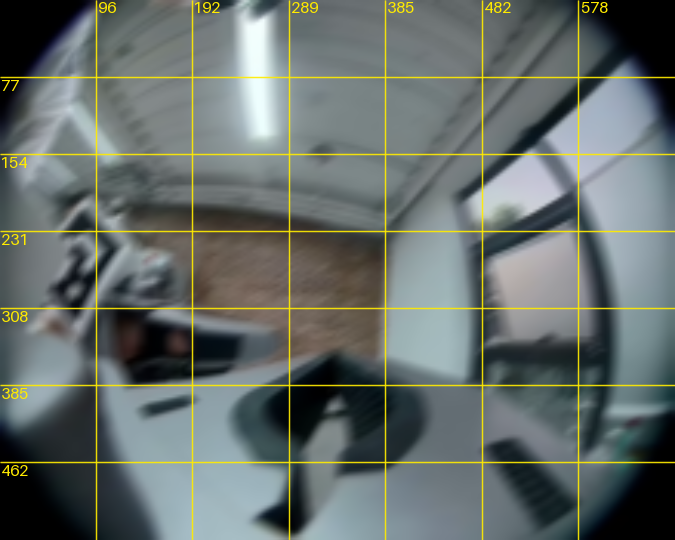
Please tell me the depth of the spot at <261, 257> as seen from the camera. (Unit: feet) 6.3 ft
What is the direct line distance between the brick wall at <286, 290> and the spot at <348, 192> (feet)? 5.1 ft
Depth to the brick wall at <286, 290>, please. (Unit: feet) 6.2 ft
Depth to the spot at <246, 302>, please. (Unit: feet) 5.8 ft
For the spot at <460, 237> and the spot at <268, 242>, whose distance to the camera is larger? the spot at <268, 242>
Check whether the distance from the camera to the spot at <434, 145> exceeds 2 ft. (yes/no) yes
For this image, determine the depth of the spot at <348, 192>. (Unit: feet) 6.8 ft
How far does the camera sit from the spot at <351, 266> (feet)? 7.0 ft
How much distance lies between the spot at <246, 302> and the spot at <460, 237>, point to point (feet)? 7.8 ft
